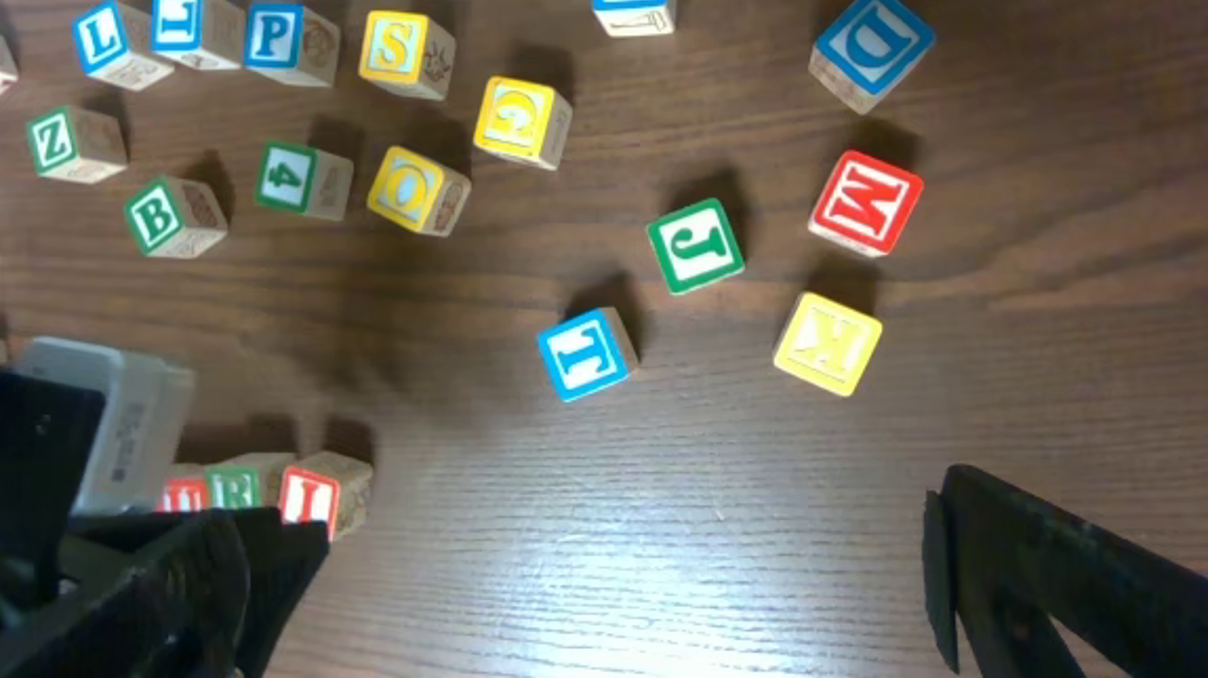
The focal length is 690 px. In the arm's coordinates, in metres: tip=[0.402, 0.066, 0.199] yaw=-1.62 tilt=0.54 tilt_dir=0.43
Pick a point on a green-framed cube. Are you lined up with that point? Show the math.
Green-framed cube: pixel (691, 236)
Spot straight below the gripper: (694, 398)
Error right in the picture ≈ 0.002 m
Error up in the picture ≈ 0.065 m
Picture right, in the arm's axes = (cos(yaw), sin(yaw)) = (cos(-1.62), sin(-1.62)) = (-0.049, -0.999)
Picture up, in the arm's axes = (-sin(yaw), cos(yaw)) = (0.999, -0.049)
Move = error right * picture right + error up * picture up = 0.002 * (-0.049, -0.999) + 0.065 * (0.999, -0.049) = (0.065, -0.005) m
New position = tip + move = (0.402, 0.066) + (0.065, -0.005) = (0.467, 0.061) m
Length of the move = sqrt(0.065^2 + (-0.005)^2) = 0.065 m
Lined up (within 0.02 m)? 0.065 >= 0.02, so no
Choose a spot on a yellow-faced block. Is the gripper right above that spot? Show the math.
Yellow-faced block: pixel (832, 333)
Spot straight below the gripper: (694, 398)
Error right in the picture ≈ 0.053 m
Error up in the picture ≈ 0.029 m
Picture right, in the arm's axes = (cos(yaw), sin(yaw)) = (cos(-1.62), sin(-1.62)) = (-0.049, -0.999)
Picture up, in the arm's axes = (-sin(yaw), cos(yaw)) = (0.999, -0.049)
Move = error right * picture right + error up * picture up = 0.053 * (-0.049, -0.999) + 0.029 * (0.999, -0.049) = (0.026, -0.054) m
New position = tip + move = (0.402, 0.066) + (0.026, -0.054) = (0.428, 0.012) m
Length of the move = sqrt(0.026^2 + (-0.054)^2) = 0.060 m
Lined up (within 0.02 m)? 0.060 >= 0.02, so no
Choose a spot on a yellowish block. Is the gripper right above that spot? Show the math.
Yellowish block: pixel (419, 190)
Spot straight below the gripper: (694, 398)
Error right in the picture ≈ -0.113 m
Error up in the picture ≈ 0.089 m
Picture right, in the arm's axes = (cos(yaw), sin(yaw)) = (cos(-1.62), sin(-1.62)) = (-0.049, -0.999)
Picture up, in the arm's axes = (-sin(yaw), cos(yaw)) = (0.999, -0.049)
Move = error right * picture right + error up * picture up = -0.113 * (-0.049, -0.999) + 0.089 * (0.999, -0.049) = (0.094, 0.109) m
New position = tip + move = (0.402, 0.066) + (0.094, 0.109) = (0.496, 0.175) m
Length of the move = sqrt(0.094^2 + 0.109^2) = 0.144 m
Lined up (within 0.02 m)? 0.144 >= 0.02, so no
